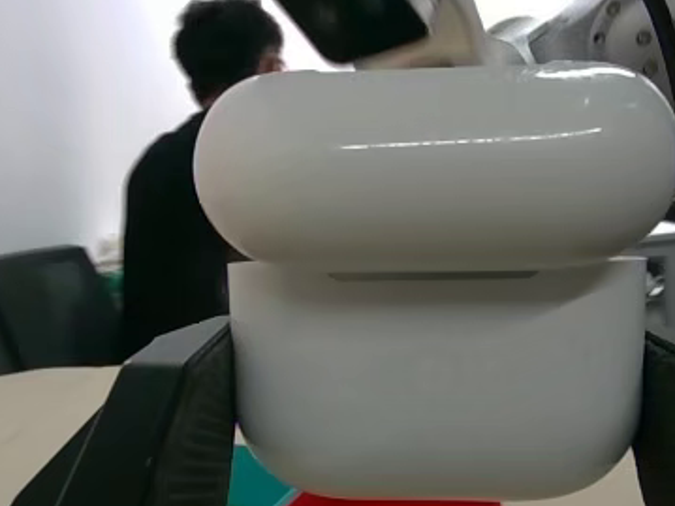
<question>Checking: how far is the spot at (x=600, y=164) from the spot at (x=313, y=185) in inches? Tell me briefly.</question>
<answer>The real-world distance between the spot at (x=600, y=164) and the spot at (x=313, y=185) is approximately 1.2 inches.</answer>
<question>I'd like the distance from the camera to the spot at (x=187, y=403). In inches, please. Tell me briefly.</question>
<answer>In this image, the depth of the spot at (x=187, y=403) is roughly 3.0 inches.</answer>
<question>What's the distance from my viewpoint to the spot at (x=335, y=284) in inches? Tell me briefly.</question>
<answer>The z-distance from the camera to the spot at (x=335, y=284) is 3.5 inches.</answer>
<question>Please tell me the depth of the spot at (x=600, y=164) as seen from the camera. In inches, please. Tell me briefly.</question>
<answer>Along the camera's viewing axis, the spot at (x=600, y=164) is 2.9 inches out.</answer>
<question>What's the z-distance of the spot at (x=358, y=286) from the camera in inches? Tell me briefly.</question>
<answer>The spot at (x=358, y=286) has a depth from the camera of 3.5 inches.</answer>
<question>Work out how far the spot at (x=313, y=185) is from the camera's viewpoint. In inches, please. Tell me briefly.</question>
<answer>From the lens, the spot at (x=313, y=185) is about 3.1 inches away.</answer>
